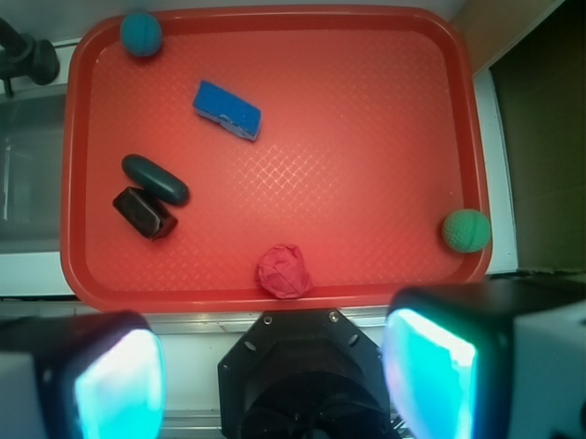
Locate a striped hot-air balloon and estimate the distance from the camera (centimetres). Not found
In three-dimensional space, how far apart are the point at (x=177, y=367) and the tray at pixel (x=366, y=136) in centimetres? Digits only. 29.4
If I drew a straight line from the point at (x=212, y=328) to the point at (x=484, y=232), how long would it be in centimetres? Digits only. 27.2
